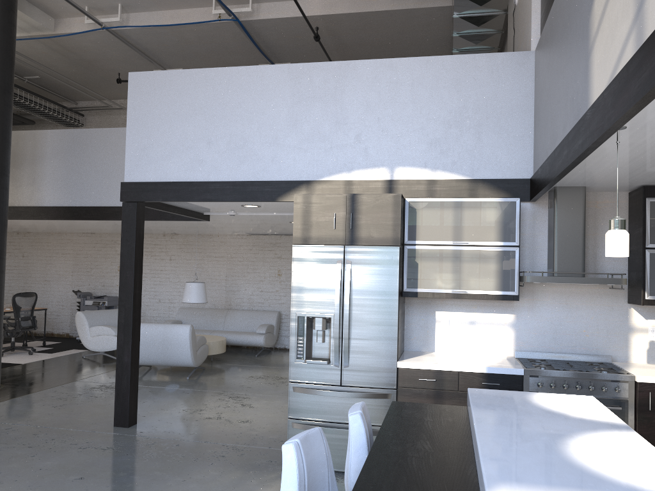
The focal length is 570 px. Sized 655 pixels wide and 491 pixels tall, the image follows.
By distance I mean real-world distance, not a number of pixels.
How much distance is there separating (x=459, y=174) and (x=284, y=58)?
573 centimetres

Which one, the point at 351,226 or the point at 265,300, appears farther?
the point at 265,300

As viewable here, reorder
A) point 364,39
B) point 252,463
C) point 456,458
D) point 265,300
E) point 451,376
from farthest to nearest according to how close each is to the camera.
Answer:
point 265,300
point 364,39
point 252,463
point 451,376
point 456,458

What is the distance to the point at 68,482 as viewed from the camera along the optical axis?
4.07 meters

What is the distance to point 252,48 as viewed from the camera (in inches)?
365

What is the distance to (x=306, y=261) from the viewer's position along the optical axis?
449cm

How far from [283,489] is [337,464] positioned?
250 centimetres

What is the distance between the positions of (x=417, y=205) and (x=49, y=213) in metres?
5.77

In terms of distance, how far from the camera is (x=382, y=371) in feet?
14.2

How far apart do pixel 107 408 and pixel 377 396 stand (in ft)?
11.3

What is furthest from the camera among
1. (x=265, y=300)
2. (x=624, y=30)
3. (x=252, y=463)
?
(x=265, y=300)

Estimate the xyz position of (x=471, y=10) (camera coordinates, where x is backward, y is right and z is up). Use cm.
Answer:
(-717, 182, 308)

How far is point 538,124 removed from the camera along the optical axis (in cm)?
455

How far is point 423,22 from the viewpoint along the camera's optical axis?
8152mm

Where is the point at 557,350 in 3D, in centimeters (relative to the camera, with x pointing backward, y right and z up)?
(-473, 192, -80)

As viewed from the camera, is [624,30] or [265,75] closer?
[624,30]

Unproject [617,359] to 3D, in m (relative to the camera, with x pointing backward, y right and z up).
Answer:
(-4.63, 2.37, -0.86)

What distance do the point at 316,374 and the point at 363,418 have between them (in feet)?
6.46

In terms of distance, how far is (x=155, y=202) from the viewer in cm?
617

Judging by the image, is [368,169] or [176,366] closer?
[368,169]

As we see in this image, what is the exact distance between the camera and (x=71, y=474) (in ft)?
13.9

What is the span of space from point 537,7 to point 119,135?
220 inches

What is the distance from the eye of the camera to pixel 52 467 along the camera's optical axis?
437 cm
